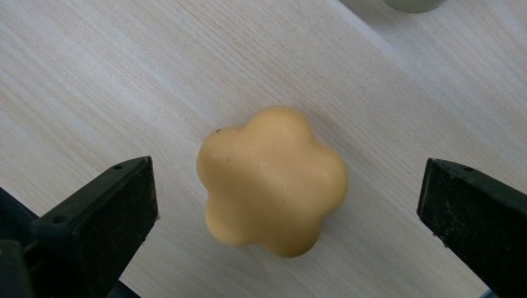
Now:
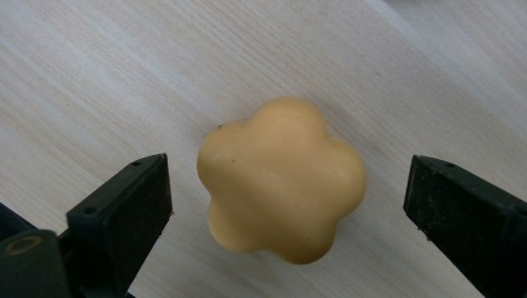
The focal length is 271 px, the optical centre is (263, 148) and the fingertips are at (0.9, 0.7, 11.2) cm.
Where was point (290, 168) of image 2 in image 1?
[279, 168]
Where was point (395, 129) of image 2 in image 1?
[378, 138]
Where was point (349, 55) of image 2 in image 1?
[336, 70]
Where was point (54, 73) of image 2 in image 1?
[71, 81]
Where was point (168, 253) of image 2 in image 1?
[167, 250]
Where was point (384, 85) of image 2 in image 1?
[368, 97]
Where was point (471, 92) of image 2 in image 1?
[446, 106]
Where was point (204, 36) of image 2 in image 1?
[207, 51]
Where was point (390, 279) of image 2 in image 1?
[374, 279]
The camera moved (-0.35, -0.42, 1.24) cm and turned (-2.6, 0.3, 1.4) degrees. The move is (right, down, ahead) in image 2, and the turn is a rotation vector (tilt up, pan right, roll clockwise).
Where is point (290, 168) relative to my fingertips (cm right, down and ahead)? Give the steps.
In image 1: (279, 168)
Lens distortion: small
Without the rotation = (279, 168) rotated by (2.6, -0.3, -1.4) degrees = (278, 155)
Shift in y = 155 − 168 = -13 px
Pixels from centre = 155 − 148 = 7 px
Depth = (focal length × move down − pixels from centre × move ahead) / shift = (271 × (-0.42) − 7 × 1.24) / (-13) = (-113.82 − 8.68) / (-13) = -122.5 / (-13) = 9.4 cm
Right of the camera = (x − centre x) × depth / focal length = (290 − 263) × 9.4 / 271 = 0.9 cm
Down from the camera = (y − centre y) × depth / focal length = (168 − 148) × 9.4 / 271 = 0.7 cm
From the fingertips = (right, down, depth) − fingertips = (0.9, 0.7, 9.4) − (0.9, 0.7, 11.2) = (0.0, 0.0, -1.8) cm
Would closing now pinch that exact spot? yes
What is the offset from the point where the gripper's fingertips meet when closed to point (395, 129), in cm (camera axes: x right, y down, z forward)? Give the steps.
In image 1: (378, 138)
Lens distortion: small
Without the rotation = (378, 138) rotated by (2.6, -0.3, -1.4) degrees = (376, 123)
Shift in x = 376 − 395 = -19 px
Pixels from centre = 376 − 263 = 113 px
Depth = (focal length × move right − pixels from centre × move ahead) / shift = (271 × (-0.35) − 113 × 1.24) / (-19) = (-94.85 − 140.12) / (-19) = -234.97 / (-19) = 12.4 cm
Right of the camera = (x − centre x) × depth / focal length = (395 − 263) × 12.4 / 271 = 6.0 cm
Down from the camera = (y − centre y) × depth / focal length = (129 − 148) × 12.4 / 271 = -0.9 cm
From the fingertips = (right, down, depth) − fingertips = (6.0, -0.9, 12.4) − (0.9, 0.7, 11.2) = (5.1, -1.6, 1.2) cm
Would closing now pinch that exact spot? no
